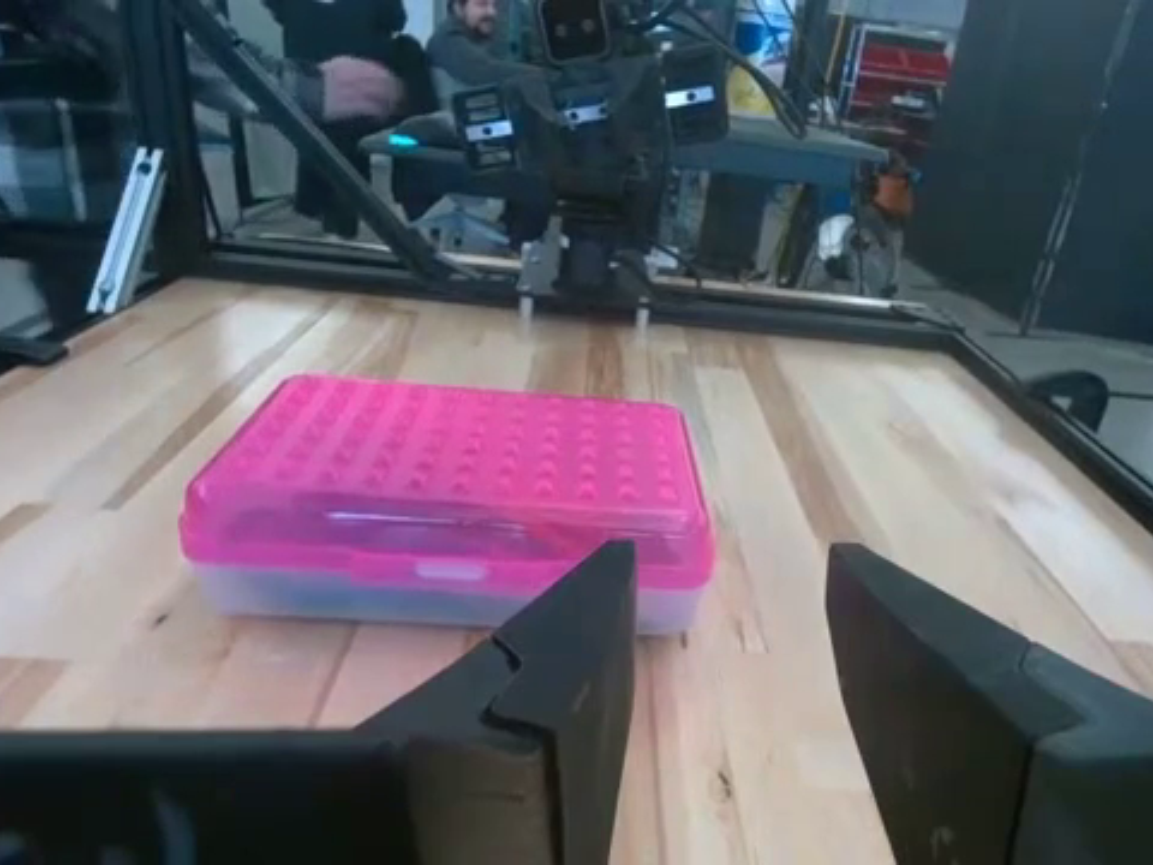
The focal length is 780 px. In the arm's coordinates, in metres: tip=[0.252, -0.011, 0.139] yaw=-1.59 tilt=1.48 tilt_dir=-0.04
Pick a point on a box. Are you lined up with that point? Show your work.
Box: at (455, 491)
Going straight down, the gripper lands: below the image
Gap right in the image ≈ -0.074 m
Gap up in the image ≈ 0.180 m
Image right, in the arm's axes = (cos(yaw), sin(yaw)) = (cos(-1.59), sin(-1.59)) = (-0.019, -1.000)
Image up, in the arm's axes = (-sin(yaw), cos(yaw)) = (1.000, -0.019)
Move = gap right * image right + gap up * image up = -0.074 * (-0.019, -1.000) + 0.180 * (1.000, -0.019) = (0.181, 0.071) m
New position = tip + move = (0.252, -0.011) + (0.181, 0.071) = (0.433, 0.060) m
Distance to move = sqrt(0.181^2 + 0.071^2) = 0.194 m
Lined up (within 0.02 m)? 0.194 >= 0.02, so no
